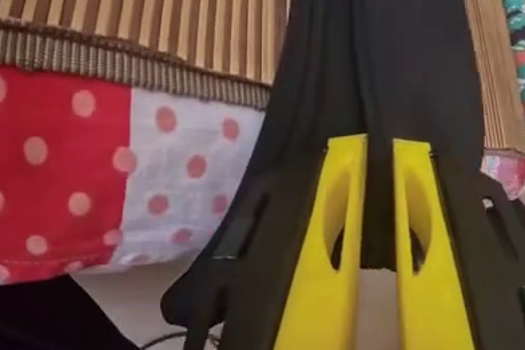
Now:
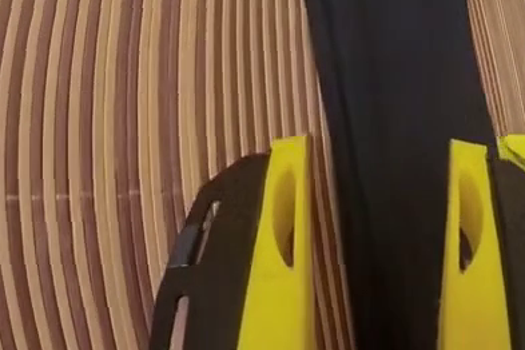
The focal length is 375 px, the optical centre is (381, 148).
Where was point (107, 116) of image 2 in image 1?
out of view
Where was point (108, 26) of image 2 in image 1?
out of view
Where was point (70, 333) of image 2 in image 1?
out of view
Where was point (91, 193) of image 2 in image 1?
out of view
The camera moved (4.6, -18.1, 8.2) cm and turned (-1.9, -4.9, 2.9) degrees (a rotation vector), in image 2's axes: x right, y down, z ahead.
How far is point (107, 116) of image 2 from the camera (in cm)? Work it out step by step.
Match in image 1: out of view, so can't triangulate
Depth by eye ≈ 12.2 cm
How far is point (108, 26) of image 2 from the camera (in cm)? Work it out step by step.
Match in image 1: out of view, so can't triangulate
Depth by eye ≈ 12.5 cm
